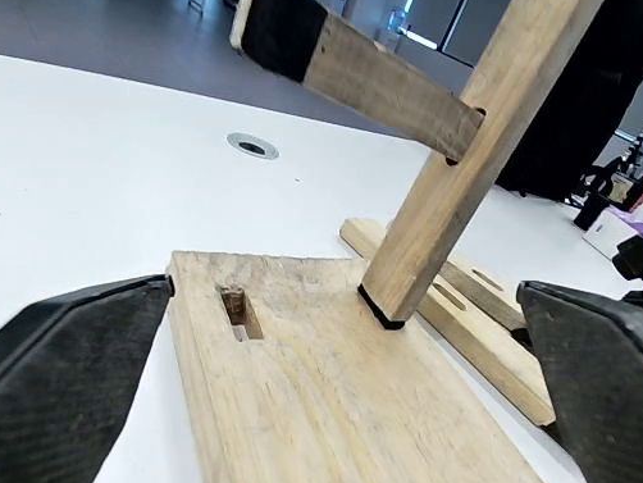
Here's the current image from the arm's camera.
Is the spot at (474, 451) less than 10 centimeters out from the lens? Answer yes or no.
No
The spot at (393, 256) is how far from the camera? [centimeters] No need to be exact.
23 centimeters
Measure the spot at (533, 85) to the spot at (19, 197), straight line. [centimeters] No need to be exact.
29 centimeters
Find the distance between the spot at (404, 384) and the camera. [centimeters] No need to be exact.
19 centimeters
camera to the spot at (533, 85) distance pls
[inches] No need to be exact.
7 inches
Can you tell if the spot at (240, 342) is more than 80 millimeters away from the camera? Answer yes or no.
Yes
